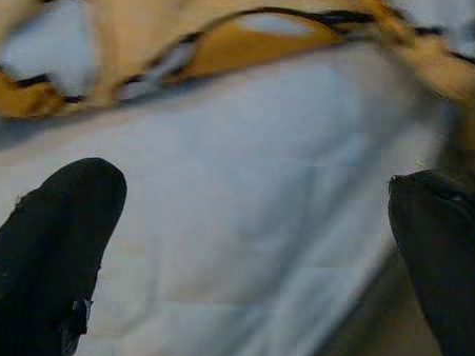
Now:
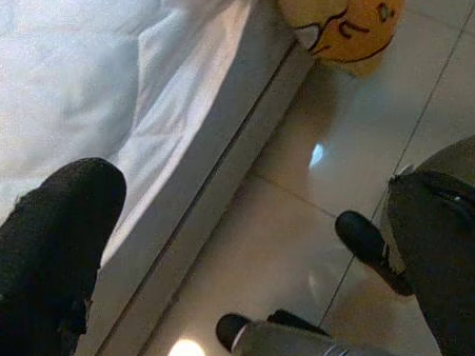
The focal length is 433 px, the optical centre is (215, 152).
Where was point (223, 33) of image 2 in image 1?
[406, 162]
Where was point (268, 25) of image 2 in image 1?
[443, 152]
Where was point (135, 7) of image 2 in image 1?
[320, 134]
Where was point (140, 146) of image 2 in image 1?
[308, 280]
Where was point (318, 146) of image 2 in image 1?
hidden
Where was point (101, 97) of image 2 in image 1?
[277, 224]
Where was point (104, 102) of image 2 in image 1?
[279, 230]
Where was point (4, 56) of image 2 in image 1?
[189, 173]
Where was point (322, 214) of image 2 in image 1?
out of view
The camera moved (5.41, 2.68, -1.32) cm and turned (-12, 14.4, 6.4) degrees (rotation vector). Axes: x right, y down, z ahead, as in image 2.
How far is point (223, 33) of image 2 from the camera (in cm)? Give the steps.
Same point in image 1: (406, 162)
Lens distortion: small
With the camera's turn undone = (406, 162) rotated by (12, -14.4, -6.4) degrees = (284, 58)
Parallax in x = 284 − 223 = 61 px
Pixels from centre = 284 − 215 = 69 px
Depth = (focal length × move right − pixels from centre × move ahead) ÷ parallax = (433 × 5.41 − 69 × (-1.32)) ÷ 61 = (2342.53 − (-91.08)) ÷ 61 = 2433.61 ÷ 61 = 39.9 cm
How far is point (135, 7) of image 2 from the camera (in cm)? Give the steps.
Same point in image 1: (320, 134)
Lens distortion: small
With the camera's turn undone = (320, 134) rotated by (12, -14.4, -6.4) degrees = (203, 37)
Parallax in x = 203 − 135 = 68 px
Pixels from centre = 203 − 215 = -12 px
Depth = (focal length × move right − pixels from centre × move ahead) ÷ parallax = (433 × 5.41 − (-12) × (-1.32)) ÷ 68 = (2342.53 − 15.84) ÷ 68 = 2326.69 ÷ 68 = 34.2 cm
